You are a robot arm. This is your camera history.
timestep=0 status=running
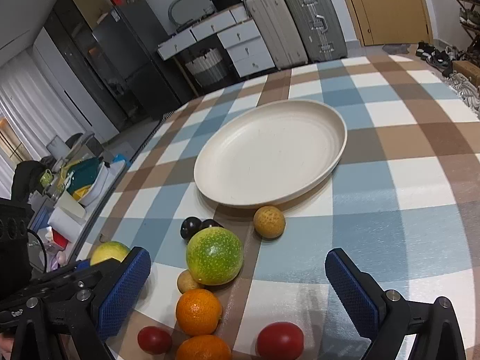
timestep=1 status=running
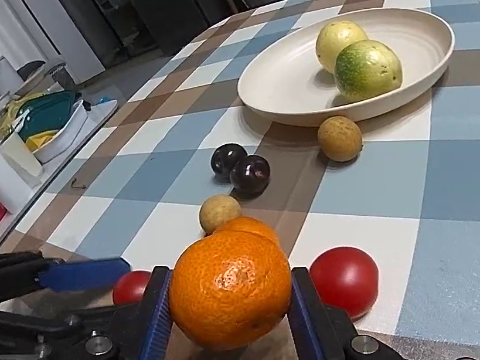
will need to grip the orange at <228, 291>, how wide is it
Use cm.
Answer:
About 4.0 centimeters, judging by the image.
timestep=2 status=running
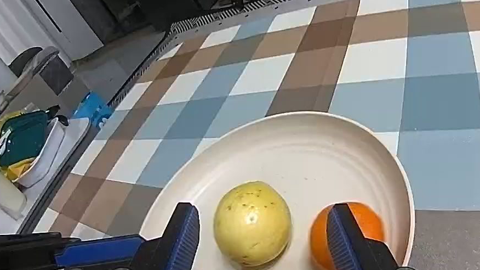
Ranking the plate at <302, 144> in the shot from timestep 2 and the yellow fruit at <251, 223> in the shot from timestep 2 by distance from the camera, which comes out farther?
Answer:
The plate is more distant.
